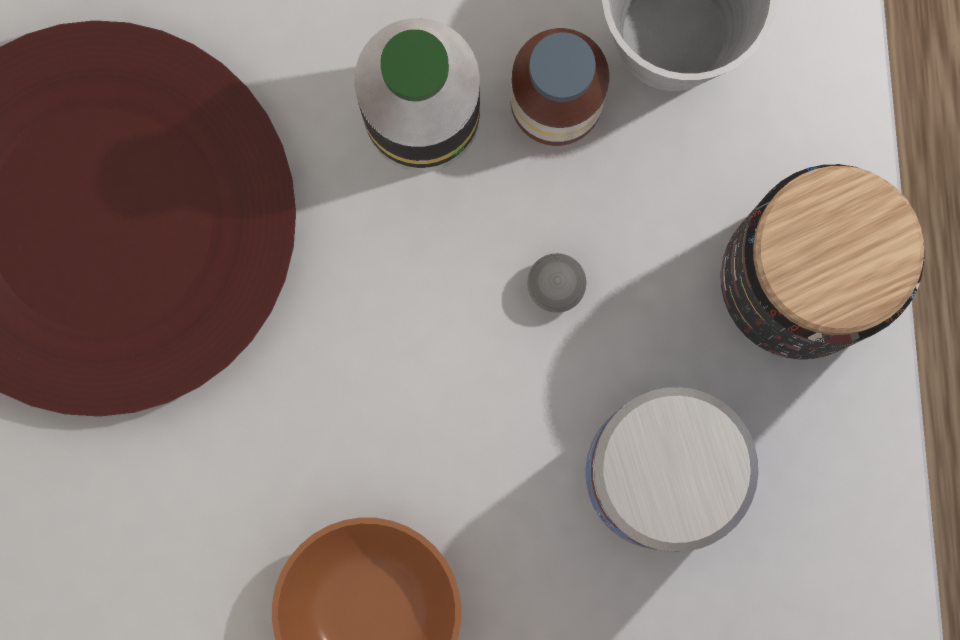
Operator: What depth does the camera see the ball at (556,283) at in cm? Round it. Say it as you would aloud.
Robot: one hundred twenty-eight centimetres
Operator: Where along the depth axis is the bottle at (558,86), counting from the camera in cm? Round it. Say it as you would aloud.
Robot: one hundred twenty-one centimetres
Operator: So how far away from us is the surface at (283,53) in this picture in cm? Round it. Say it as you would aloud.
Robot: one hundred thirty-two centimetres
